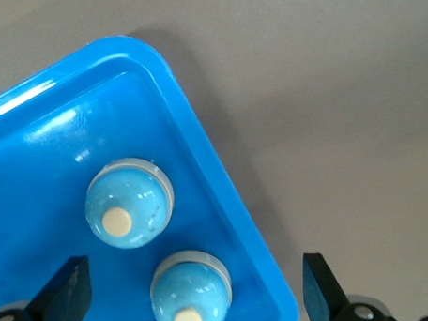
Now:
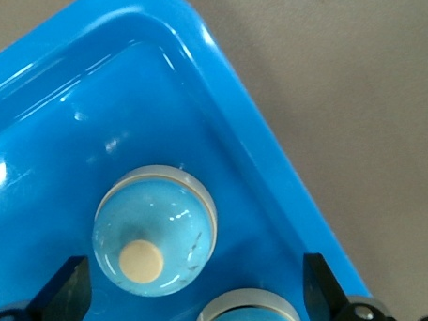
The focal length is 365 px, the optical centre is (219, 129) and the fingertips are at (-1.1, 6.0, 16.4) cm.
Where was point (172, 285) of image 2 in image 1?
[137, 241]
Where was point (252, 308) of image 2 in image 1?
[195, 263]
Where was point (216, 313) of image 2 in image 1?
[169, 265]
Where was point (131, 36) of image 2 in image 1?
[121, 69]
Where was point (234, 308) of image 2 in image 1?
[182, 262]
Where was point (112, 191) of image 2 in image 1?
[100, 174]
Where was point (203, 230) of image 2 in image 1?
[160, 205]
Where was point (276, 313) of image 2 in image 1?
[211, 269]
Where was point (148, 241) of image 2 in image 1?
[122, 208]
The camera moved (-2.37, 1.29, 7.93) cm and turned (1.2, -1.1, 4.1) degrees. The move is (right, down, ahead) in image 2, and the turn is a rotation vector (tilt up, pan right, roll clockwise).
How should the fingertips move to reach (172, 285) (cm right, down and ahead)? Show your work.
Match in image 1: (137, 241)
Lens distortion: small
Corrected for the turn = (137, 241) rotated by (-1.2, 1.1, -4.1) degrees = (152, 254)
Disparity in y = 254 - 285 = -31 px
Pixels from centre = 254 - 129 = 125 px
Depth = (focal length * move down - pixels from centre * move ahead) / disparity = (365 * 1.29 - 125 * 7.93) / (-31) = (470.85 - 991.25) / (-31) = -520.4 / (-31) = 16.8 cm
Right of the camera = (x - centre x) * depth / focal length = (172 - 219) * 16.8 / 365 = -2.2 cm
Down from the camera = (y - centre y) * depth / focal length = (285 - 129) * 16.8 / 365 = 7.2 cm
From the fingertips = (right, down, depth) - fingertips = (-2.2, 7.2, 16.8) - (-1.1, 6.0, 16.4) = (-1.1, 1.2, 0.4) cm
Is that point where the fingertips would close? maybe
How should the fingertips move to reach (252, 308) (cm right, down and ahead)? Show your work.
Match in image 1: (195, 263)
Lens distortion: small
Corrected for the turn = (195, 263) rotated by (-1.2, 1.1, -4.1) degrees = (212, 273)
Disparity in x = 212 - 252 = -40 px
Pixels from centre = 212 - 219 = -7 px
Depth = (focal length * move right - pixels from centre * move ahead) / disparity = (365 * (-2.37) - (-7) * 7.93) / (-40) = (-865.05 - (-55.51)) / (-40) = -809.54 / (-40) = 20.2 cm
Right of the camera = (x - centre x) * depth / focal length = (252 - 219) * 20.2 / 365 = 1.8 cm
Down from the camera = (y - centre y) * depth / focal length = (308 - 129) * 20.2 / 365 = 9.9 cm
From the fingertips = (right, down, depth) - fingertips = (1.8, 9.9, 20.2) - (-1.1, 6.0, 16.4) = (2.9, 3.9, 3.8) cm
Is that point where the fingertips would close? no
